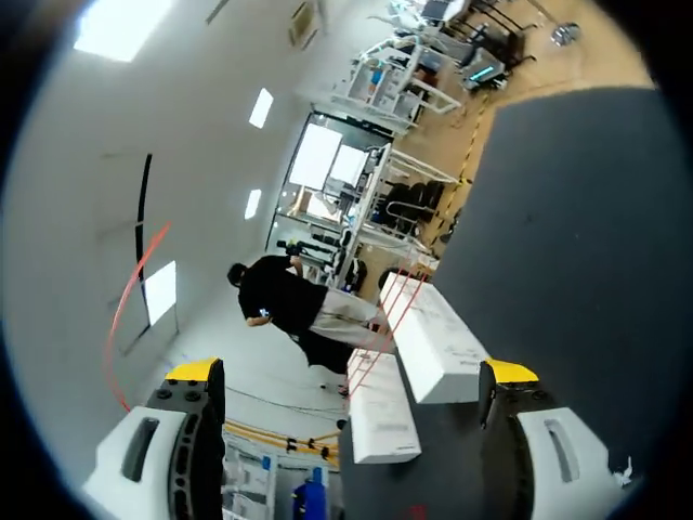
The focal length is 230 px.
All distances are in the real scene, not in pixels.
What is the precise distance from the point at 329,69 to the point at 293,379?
18.015 feet

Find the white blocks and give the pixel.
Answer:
(433, 339)

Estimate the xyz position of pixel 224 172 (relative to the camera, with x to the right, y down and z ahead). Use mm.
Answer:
(-1841, -1333, 2733)

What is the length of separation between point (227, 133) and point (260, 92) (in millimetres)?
920

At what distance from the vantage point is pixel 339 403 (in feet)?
8.506

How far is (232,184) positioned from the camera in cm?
315.2

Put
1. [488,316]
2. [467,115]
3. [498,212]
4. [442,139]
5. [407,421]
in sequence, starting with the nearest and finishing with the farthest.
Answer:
[488,316] < [498,212] < [407,421] < [467,115] < [442,139]

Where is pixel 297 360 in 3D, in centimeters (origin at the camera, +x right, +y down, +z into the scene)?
(-81.0, 140.1, 309.7)

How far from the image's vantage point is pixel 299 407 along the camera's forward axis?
232.9cm

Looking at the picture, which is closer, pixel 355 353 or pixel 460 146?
pixel 355 353

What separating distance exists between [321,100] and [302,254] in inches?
124.60

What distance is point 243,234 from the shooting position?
4.494 m

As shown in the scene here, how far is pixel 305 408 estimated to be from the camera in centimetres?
234.6

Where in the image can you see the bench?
(585, 217)

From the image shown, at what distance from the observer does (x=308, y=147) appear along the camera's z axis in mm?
1934

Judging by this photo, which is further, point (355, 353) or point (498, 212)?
point (355, 353)

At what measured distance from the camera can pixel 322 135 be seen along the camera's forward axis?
189.8 centimetres

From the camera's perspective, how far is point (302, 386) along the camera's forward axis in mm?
2681

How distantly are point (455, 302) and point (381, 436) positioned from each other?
0.285 metres
